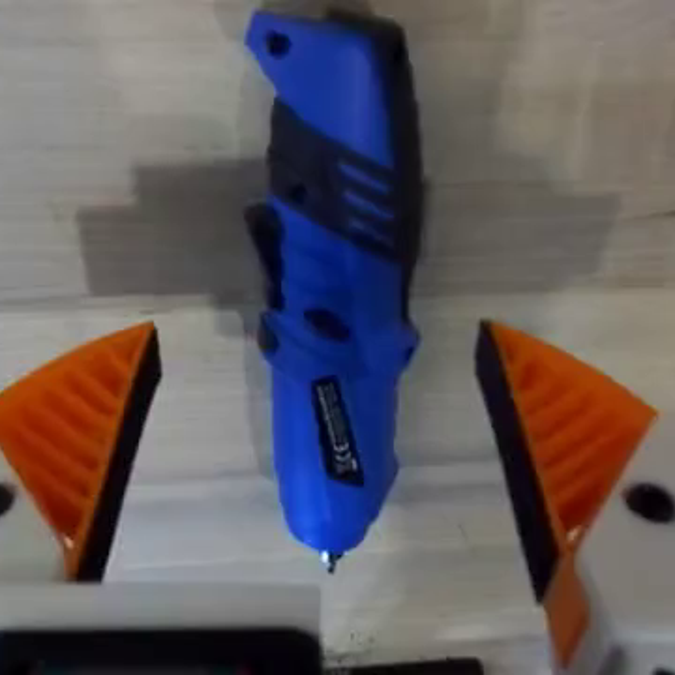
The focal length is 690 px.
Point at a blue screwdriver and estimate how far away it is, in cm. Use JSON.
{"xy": [334, 225], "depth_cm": 20.2}
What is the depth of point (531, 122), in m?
0.228
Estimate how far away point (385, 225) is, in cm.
20.4
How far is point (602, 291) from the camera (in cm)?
26.7
